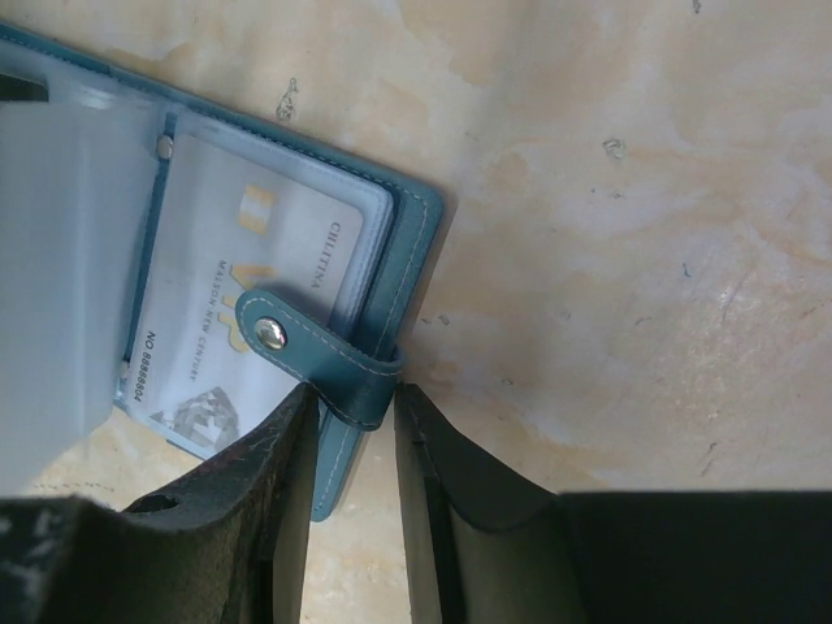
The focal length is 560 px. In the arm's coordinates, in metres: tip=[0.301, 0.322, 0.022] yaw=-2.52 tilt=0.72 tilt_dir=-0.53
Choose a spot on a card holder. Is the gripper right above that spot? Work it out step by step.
Card holder: at (351, 364)
Going straight down, the gripper lands at: (358, 393)
Gap right in the image ≈ 0.002 m
Gap up in the image ≈ 0.011 m
Image right, in the arm's axes = (cos(yaw), sin(yaw)) = (cos(-2.52), sin(-2.52)) = (-0.813, -0.582)
Image up, in the arm's axes = (-sin(yaw), cos(yaw)) = (0.582, -0.813)
Move = gap right × image right + gap up × image up = 0.002 × (-0.813, -0.582) + 0.011 × (0.582, -0.813) = (0.005, -0.010) m
New position = tip + move = (0.301, 0.322) + (0.005, -0.010) = (0.306, 0.312) m
Length of the move = √(0.005² + (-0.010)²) = 0.011 m
Lined up (within 0.02 m)? 0.011 < 0.02, so yes
